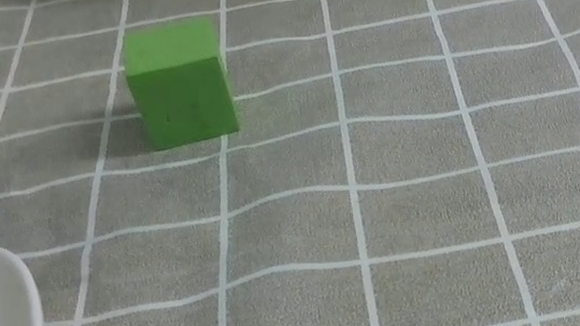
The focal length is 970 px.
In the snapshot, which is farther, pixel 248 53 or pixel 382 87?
pixel 248 53

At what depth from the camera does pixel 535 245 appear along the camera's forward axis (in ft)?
1.027

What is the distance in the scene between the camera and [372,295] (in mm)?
310

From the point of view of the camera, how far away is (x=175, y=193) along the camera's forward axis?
375 mm

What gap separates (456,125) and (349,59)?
2.82 inches

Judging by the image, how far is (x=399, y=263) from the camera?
1.049 ft

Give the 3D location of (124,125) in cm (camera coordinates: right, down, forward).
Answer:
(-6.7, -1.5, 42.1)

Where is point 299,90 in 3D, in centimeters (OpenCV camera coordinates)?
(0.4, -3.0, 41.6)

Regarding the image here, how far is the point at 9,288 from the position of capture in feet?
1.023

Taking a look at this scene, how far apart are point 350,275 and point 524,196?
69 millimetres

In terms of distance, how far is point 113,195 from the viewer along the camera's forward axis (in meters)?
0.382

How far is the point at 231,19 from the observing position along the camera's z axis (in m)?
0.480

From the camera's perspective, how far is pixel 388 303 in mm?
305

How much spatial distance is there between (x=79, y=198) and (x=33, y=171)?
0.031 metres

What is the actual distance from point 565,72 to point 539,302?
13.2 cm

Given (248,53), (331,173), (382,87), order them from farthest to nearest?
(248,53) > (382,87) > (331,173)

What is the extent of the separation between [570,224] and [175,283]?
134 mm

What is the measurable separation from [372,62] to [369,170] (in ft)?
0.250

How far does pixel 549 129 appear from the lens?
1.193ft

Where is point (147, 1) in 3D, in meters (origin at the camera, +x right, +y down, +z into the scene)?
(-0.069, -0.079, 0.511)

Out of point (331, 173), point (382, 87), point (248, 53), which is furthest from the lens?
point (248, 53)

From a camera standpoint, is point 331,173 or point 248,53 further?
point 248,53
